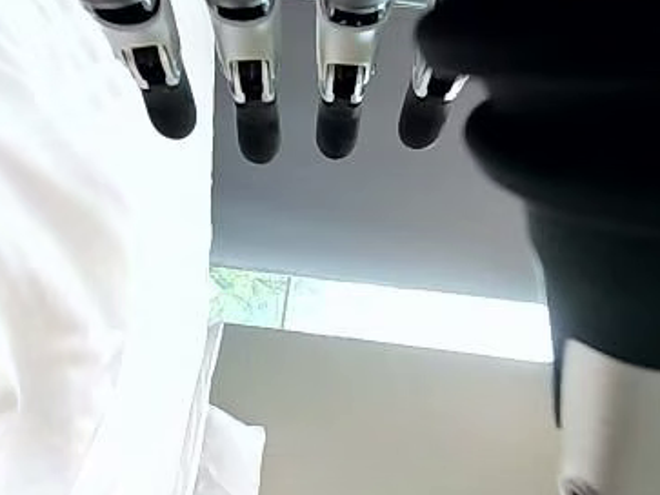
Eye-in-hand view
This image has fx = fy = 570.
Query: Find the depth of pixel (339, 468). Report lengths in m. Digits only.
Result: 1.183
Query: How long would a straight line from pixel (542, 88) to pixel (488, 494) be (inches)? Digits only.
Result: 50.9
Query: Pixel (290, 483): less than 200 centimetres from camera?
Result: yes
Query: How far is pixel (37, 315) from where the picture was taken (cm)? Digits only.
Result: 31.6
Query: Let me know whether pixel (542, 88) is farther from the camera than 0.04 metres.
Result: yes
